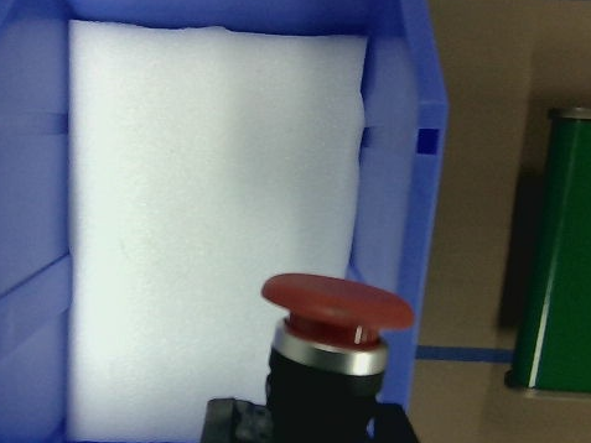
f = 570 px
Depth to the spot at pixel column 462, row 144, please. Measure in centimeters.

37.7 cm.

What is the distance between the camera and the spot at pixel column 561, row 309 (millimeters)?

335 mm.

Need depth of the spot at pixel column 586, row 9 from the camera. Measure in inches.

14.5 in.

